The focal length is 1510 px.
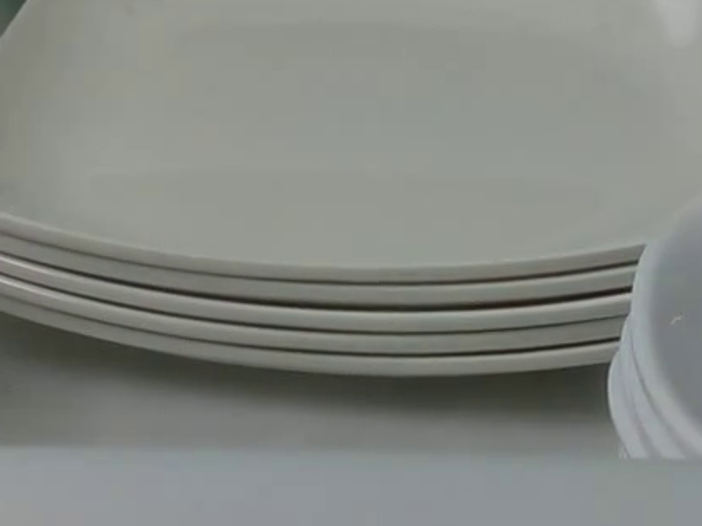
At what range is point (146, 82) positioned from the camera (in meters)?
0.494

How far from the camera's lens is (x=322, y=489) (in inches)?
5.94

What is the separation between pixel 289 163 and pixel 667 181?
0.111 meters

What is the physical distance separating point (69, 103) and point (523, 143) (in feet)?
0.462

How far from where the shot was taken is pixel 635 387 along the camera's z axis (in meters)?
0.265

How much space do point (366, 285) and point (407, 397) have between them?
0.040 metres

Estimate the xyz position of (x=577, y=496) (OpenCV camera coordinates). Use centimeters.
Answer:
(2.3, 2.3, 15.0)

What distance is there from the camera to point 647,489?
150mm

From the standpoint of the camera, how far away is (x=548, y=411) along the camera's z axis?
0.400 m

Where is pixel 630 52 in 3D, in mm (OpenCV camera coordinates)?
(94, -70, 512)

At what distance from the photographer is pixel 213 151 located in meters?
0.459

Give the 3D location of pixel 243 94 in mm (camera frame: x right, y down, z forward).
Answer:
(-35, -54, 492)

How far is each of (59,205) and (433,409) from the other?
120mm

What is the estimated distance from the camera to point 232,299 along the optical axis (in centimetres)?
38.8

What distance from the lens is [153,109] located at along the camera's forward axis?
18.87 inches

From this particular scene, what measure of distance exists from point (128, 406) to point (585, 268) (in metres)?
0.126

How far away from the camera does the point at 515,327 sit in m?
0.381

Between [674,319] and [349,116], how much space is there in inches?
8.42
